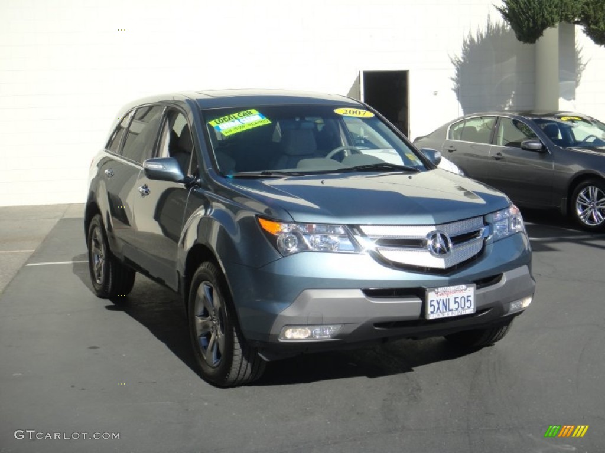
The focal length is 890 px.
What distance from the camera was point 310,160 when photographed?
591cm

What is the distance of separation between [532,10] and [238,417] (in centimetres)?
1295

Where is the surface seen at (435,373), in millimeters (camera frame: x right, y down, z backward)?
(817, 904, -5469)

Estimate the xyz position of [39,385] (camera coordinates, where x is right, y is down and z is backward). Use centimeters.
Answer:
(-162, 98, -548)

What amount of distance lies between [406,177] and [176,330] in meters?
2.27

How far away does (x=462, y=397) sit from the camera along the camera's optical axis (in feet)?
16.4

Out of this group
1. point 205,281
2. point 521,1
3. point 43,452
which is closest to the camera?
point 43,452

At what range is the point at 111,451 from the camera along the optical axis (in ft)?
14.4

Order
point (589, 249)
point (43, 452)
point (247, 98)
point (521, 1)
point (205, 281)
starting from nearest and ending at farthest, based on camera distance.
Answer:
point (43, 452) → point (205, 281) → point (247, 98) → point (589, 249) → point (521, 1)

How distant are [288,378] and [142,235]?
68.6 inches

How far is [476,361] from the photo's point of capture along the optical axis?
5703 millimetres

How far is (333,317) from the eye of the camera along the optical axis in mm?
4668

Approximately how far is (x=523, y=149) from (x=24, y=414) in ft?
26.8

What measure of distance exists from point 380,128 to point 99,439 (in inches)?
126

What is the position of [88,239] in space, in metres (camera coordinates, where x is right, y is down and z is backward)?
(-1.93, 0.12, -8.06)

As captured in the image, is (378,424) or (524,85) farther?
(524,85)

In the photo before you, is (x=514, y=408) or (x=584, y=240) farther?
(x=584, y=240)

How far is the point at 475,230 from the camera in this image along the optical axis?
199 inches

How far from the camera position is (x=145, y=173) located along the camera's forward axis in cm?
623

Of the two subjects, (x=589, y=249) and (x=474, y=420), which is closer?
(x=474, y=420)

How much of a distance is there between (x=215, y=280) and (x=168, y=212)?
3.55 feet

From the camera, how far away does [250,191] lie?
17.0ft

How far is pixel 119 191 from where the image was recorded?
7113 mm
